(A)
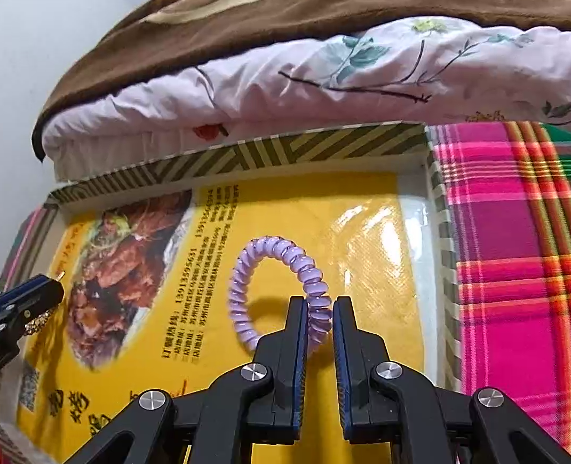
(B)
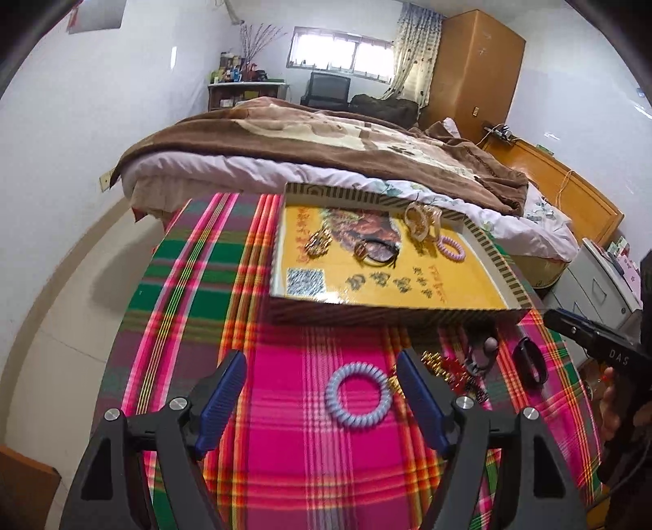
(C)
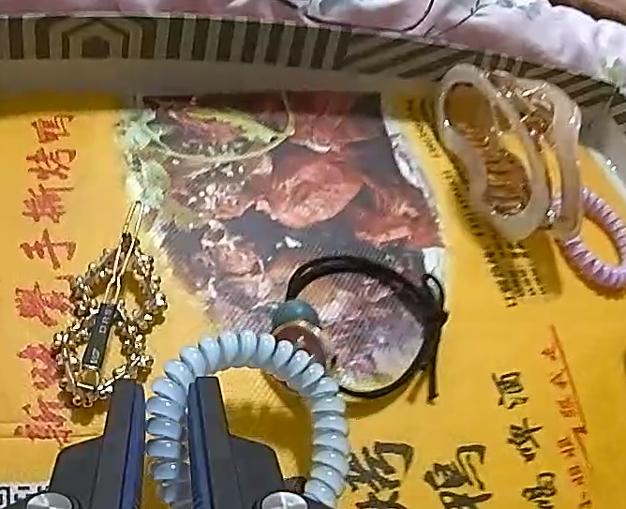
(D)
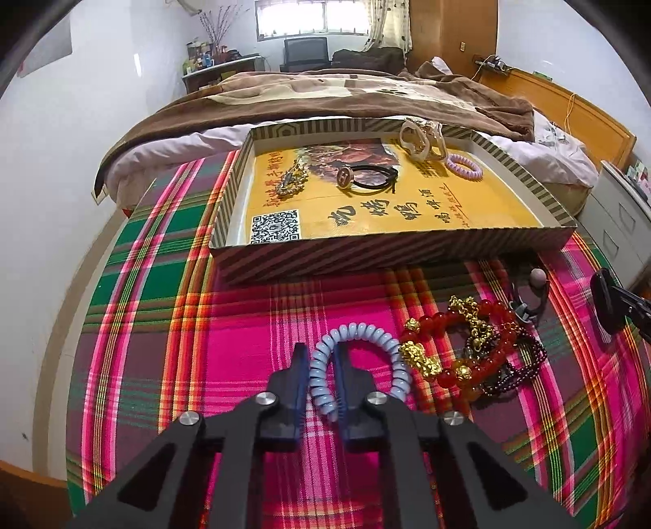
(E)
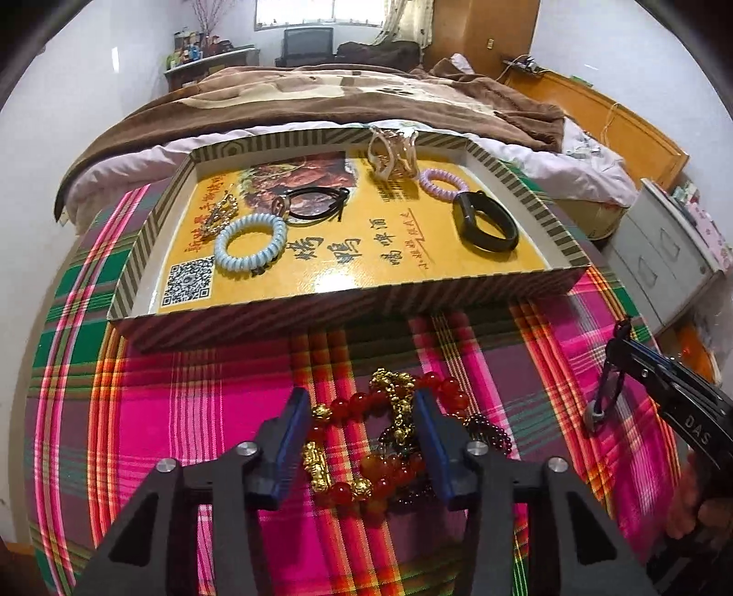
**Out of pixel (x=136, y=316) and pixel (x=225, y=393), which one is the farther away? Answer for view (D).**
pixel (x=136, y=316)

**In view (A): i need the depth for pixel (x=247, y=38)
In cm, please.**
45

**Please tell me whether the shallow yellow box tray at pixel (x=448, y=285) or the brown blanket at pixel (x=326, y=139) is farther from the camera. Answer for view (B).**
brown blanket

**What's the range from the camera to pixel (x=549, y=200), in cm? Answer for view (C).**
20

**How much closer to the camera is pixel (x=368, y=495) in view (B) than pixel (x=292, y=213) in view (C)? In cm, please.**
7

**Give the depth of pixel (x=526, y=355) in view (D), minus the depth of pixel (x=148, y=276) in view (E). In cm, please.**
-3

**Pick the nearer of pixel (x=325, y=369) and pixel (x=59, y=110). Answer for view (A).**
pixel (x=325, y=369)

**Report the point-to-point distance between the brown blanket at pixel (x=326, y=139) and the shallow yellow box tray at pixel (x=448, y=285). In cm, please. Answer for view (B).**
84

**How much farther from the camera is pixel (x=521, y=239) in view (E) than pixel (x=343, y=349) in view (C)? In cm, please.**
5

